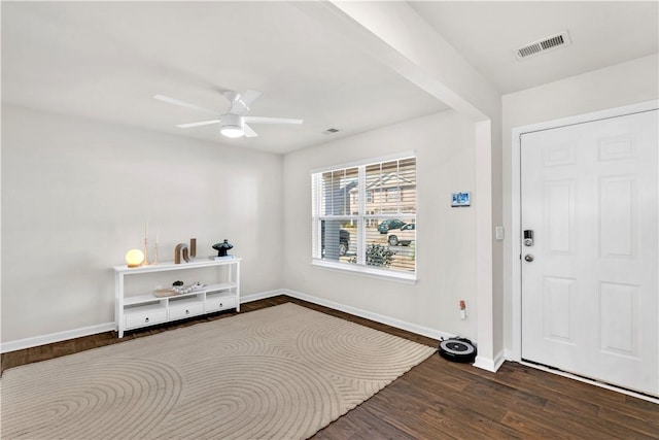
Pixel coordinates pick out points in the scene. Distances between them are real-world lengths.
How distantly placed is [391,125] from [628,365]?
316 cm

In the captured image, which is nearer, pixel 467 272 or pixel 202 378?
pixel 202 378

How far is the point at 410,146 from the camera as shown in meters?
3.67

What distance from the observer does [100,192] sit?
12.2 ft

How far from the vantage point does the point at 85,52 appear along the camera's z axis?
7.12ft

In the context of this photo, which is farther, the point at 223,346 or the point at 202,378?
the point at 223,346

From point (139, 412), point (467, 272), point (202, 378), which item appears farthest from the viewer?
point (467, 272)

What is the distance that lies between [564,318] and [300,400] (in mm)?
2346

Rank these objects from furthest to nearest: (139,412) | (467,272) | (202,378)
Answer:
(467,272) > (202,378) > (139,412)

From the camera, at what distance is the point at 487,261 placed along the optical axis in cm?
274

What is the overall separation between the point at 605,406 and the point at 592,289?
0.86 m

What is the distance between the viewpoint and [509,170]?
2904 mm

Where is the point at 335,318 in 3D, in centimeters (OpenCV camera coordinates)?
(8, 133, 407)

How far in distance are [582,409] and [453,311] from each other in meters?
1.29

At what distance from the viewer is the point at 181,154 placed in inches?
172

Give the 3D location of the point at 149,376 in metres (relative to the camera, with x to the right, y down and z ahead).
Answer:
(-1.53, 1.34, 2.59)

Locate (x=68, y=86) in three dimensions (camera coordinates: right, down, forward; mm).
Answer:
(-2335, -1198, 2711)

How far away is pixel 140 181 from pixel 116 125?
738 mm

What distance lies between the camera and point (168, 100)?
92.2 inches

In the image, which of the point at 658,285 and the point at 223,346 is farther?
the point at 223,346

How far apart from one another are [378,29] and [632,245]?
252 centimetres

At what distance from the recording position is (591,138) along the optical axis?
249cm

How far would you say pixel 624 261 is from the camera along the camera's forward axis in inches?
93.2
